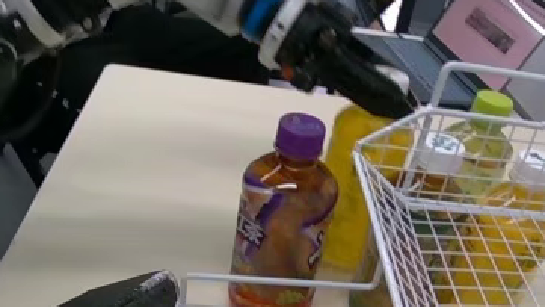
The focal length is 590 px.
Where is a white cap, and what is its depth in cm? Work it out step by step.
Position in the image: (538, 170)
Edge pixels: (531, 188), (544, 150)
Size in pixels = sqrt((544 - 531)**2 + (188 - 150)**2) = 40 px
Actual size ~ 2.6 cm
Depth = focal length * actual size / size in pixels = 590 * 2.6 / 40 = 38.4 cm
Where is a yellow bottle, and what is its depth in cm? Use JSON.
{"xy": [354, 124], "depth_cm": 40.8}
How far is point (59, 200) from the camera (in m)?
0.488
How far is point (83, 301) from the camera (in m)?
0.078
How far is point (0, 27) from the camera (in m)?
0.349
